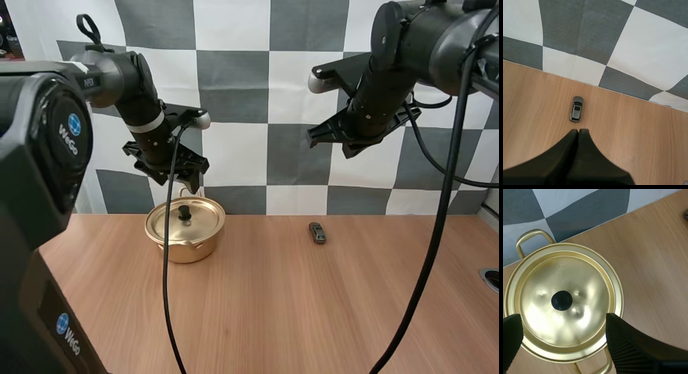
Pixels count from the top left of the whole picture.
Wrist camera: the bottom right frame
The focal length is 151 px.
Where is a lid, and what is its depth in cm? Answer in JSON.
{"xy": [581, 285], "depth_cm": 22.1}
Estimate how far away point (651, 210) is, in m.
0.306
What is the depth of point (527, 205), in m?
0.199
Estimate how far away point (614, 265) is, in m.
0.294
